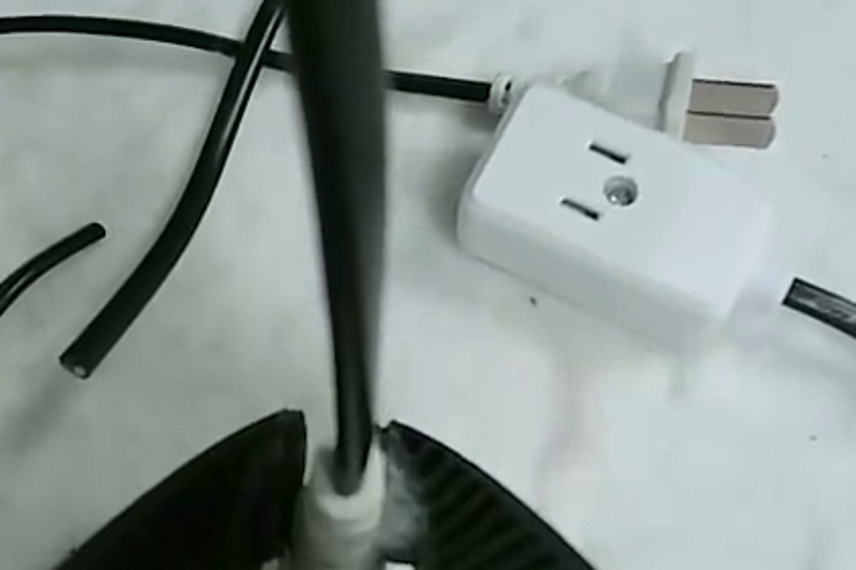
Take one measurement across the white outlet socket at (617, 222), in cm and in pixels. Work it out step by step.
True size ≈ 3.2 cm
Opposite edges: (579, 305), (660, 132)
Size in pixels = √((660 − 579)² + (305 − 132)²) = 191 px
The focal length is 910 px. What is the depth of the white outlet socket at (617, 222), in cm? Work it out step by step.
Depth = focal length × true size ÷ size in pixels = 910 × 3.2 ÷ 191 = 15.2 cm
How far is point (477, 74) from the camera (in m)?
0.18
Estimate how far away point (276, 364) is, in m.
0.16
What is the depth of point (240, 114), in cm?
18.0
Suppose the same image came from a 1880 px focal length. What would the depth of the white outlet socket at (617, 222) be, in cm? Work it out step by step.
Depth = focal length × true size ÷ size in pixels = 1880 × 3.2 ÷ 191 = 31.5 cm
